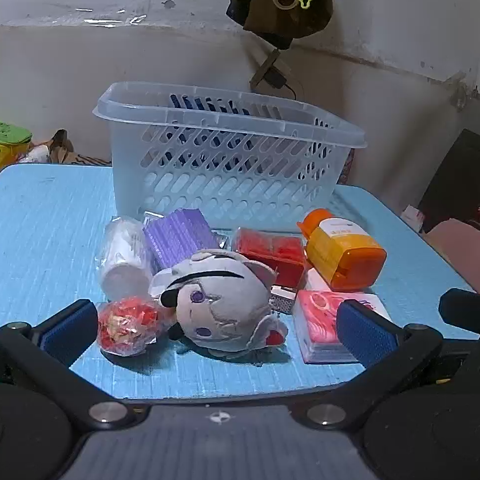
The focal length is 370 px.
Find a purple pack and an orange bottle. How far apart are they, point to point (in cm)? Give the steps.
Purple pack: pixel (180, 237), depth ≈ 27.1 cm
Orange bottle: pixel (343, 251), depth ≈ 26.4 cm
Difference in the image plane ≈ 12.2 cm
Depth difference = 27.1 − 26.4 = 0.7 cm
Straight-line distance = √(difference in the image plane² + depth difference²) = √(12.2² + 0.7²) = 12.2 cm
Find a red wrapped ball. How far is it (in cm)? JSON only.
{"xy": [128, 326], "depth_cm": 21.0}
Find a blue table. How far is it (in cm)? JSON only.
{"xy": [19, 244], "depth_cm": 31.3}
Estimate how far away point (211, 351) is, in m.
0.235
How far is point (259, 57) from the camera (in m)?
1.063
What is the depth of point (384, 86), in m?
1.128
